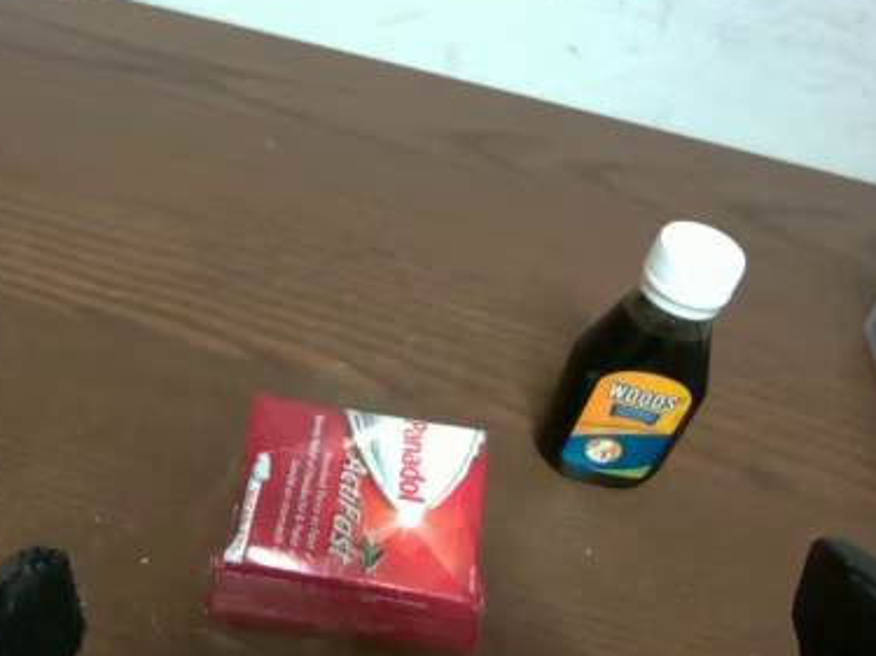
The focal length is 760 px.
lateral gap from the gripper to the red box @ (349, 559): left by 2.1 cm
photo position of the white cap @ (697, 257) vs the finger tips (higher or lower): higher
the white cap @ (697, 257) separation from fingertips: 18.9 cm
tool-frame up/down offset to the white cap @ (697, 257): down by 2.1 cm
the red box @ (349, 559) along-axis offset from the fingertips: 10.4 cm
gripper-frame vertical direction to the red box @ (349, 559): down
